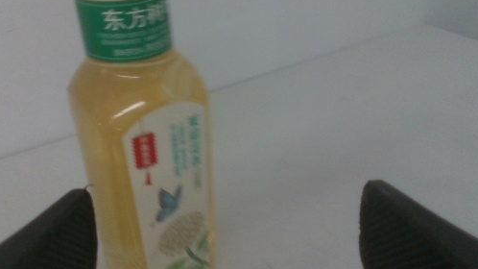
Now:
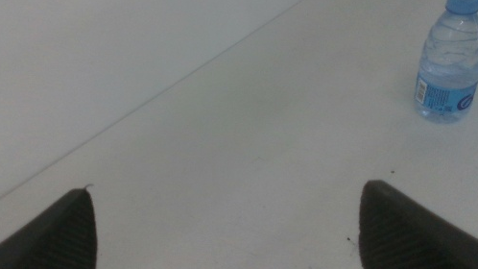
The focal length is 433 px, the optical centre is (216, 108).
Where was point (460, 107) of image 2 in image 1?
out of view
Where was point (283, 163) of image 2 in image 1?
[313, 265]
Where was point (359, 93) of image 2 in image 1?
[460, 169]
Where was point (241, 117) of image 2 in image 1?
[247, 165]
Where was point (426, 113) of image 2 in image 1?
out of view
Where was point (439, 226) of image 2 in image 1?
on the gripper
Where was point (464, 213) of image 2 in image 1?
out of view
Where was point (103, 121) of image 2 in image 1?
[19, 121]
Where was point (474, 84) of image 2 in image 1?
out of view
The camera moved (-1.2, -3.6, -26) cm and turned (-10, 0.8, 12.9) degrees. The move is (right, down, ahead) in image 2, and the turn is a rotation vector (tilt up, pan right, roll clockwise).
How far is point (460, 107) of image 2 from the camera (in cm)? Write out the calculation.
Same point in image 1: out of view, so can't triangulate
Estimated depth ~ 51.7 cm
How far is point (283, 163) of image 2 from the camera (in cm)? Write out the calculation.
Same point in image 1: (313, 265)
Lens distortion: small
Corrected for the turn = (313, 265) rotated by (10, -0.8, -12.9) degrees = (326, 161)
Shift in x = 326 - 283 = 43 px
Pixels from centre = 326 - 216 = 110 px
Depth = (focal length * move right - pixels from centre * move ahead) / shift = (433 * (-1.2) - 110 * (-26)) / 43 = (-519.6 - (-2860)) / 43 = 2340.4 / 43 = 54.4 cm
